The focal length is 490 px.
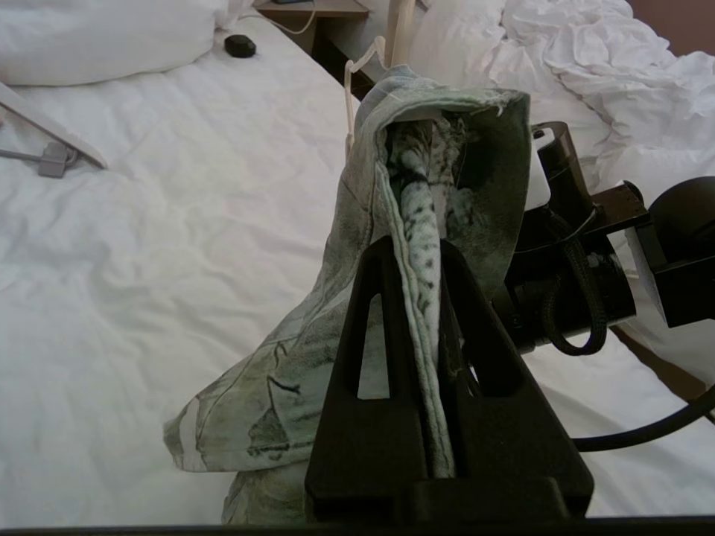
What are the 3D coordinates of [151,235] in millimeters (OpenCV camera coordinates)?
(-245, -38, 583)

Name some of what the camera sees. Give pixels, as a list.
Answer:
- wide white hanger (1,97)

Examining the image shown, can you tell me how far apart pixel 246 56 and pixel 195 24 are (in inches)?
4.50

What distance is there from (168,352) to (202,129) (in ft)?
1.367

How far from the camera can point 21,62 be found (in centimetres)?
69.2

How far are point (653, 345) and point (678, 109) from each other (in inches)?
21.38

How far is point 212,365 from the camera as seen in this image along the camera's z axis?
0.473m

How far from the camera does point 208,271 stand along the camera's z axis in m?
0.561

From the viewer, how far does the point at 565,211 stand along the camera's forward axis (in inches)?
9.71

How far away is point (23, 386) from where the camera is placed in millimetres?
422

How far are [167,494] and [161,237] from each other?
30.9 centimetres

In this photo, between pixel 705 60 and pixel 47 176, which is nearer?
pixel 47 176

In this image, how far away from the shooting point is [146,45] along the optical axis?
813mm

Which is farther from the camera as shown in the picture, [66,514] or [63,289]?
[63,289]

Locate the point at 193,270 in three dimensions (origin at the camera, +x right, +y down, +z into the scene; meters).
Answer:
(-0.187, 0.004, 0.558)

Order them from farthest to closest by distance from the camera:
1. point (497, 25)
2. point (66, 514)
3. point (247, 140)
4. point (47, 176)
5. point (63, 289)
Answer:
point (497, 25) → point (247, 140) → point (47, 176) → point (63, 289) → point (66, 514)

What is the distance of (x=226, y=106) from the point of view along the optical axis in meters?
0.820

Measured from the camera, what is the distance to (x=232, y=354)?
0.486 m
